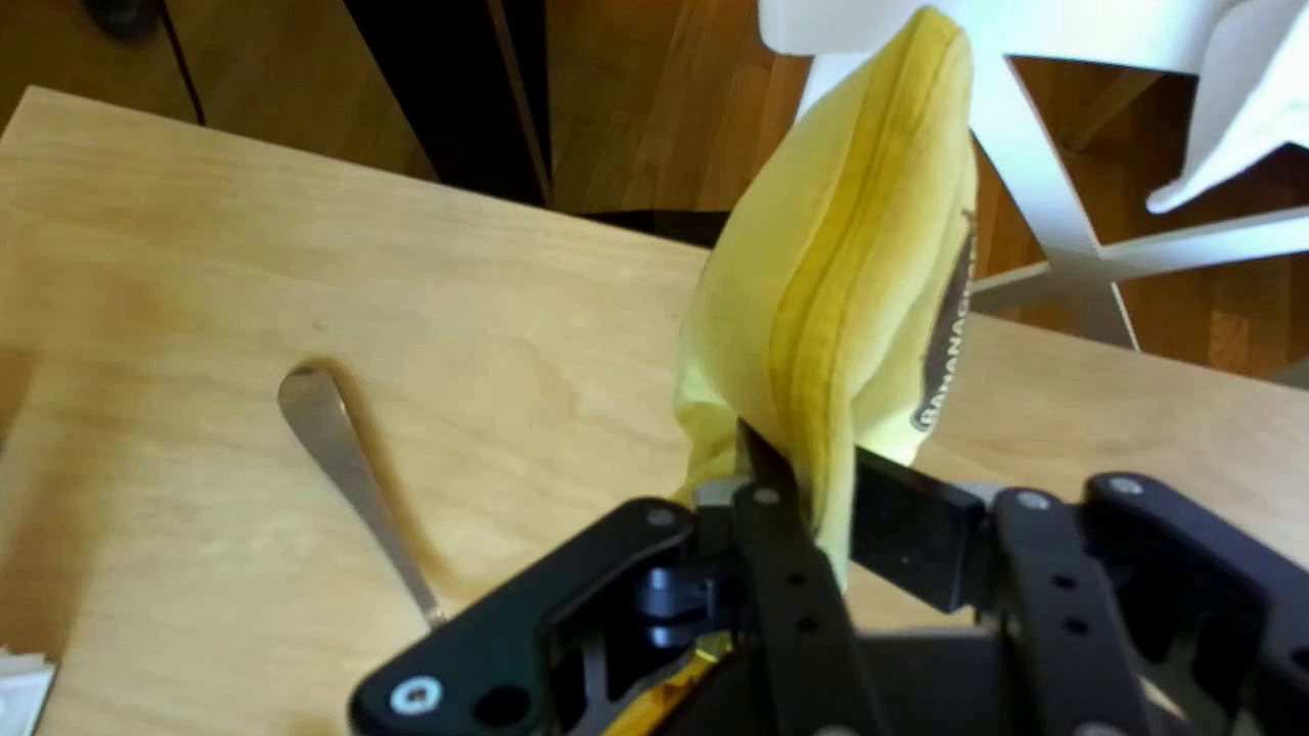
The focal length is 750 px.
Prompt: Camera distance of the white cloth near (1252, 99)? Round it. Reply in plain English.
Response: 22 cm.

